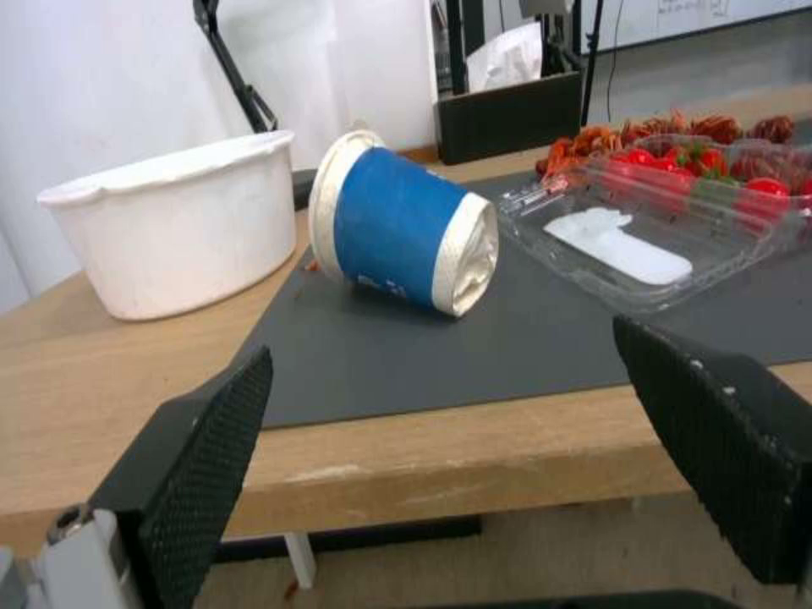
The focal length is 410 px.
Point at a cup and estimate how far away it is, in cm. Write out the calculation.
Location: (405, 233)
Opposite edges: (311, 191), (498, 252)
Size in pixels = √((498 - 311)² + (252 - 191)²) = 197 px
Real size ≈ 13.4 cm
Distance = focal length · real size / size in pixels = 410 · 13.4 / 197 = 27.9 cm
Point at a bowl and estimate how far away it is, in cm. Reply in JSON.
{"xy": [174, 222], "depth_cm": 32.3}
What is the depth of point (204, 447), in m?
0.08
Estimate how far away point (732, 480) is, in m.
0.08
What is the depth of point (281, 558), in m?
1.10
